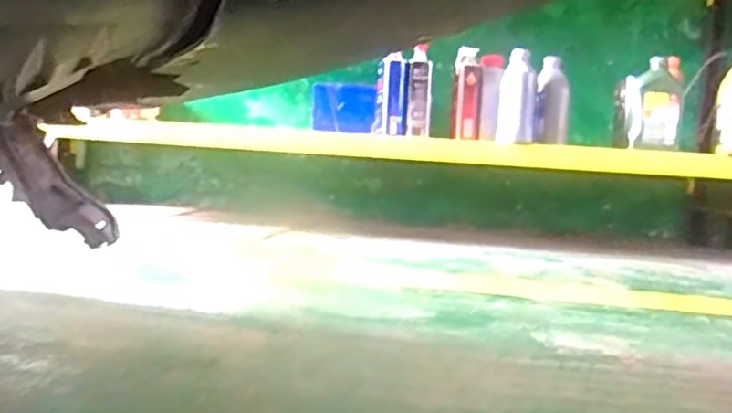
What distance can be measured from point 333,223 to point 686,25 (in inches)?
45.06

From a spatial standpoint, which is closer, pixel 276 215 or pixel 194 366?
pixel 194 366

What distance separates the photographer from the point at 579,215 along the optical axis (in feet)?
6.265

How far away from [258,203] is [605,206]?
1015mm

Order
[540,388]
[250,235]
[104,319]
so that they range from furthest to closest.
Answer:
[250,235] > [104,319] > [540,388]

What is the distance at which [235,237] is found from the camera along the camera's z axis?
1540 mm

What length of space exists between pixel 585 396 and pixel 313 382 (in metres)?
0.220

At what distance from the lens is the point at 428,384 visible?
1.815ft

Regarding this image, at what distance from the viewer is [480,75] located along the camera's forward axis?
5.291 feet

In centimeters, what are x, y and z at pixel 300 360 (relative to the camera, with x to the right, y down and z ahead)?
(-5.7, 13.5, 59.3)

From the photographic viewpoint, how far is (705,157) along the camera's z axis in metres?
1.480

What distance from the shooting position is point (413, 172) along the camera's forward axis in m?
1.977

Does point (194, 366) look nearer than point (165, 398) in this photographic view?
No

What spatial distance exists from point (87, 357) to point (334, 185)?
148.0 centimetres

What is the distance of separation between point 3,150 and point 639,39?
174.9cm

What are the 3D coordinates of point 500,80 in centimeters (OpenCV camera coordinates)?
(30.4, -28.4, 153.3)

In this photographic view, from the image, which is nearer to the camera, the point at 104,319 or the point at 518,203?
the point at 104,319

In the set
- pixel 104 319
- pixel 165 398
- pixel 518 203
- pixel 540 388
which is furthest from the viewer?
pixel 518 203

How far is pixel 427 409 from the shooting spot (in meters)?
0.498

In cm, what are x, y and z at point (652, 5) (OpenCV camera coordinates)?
(78.8, -55.2, 186.8)

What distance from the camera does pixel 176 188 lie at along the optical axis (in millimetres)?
2044

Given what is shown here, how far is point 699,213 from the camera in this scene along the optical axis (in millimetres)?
1851

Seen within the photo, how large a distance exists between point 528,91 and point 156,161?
1104mm
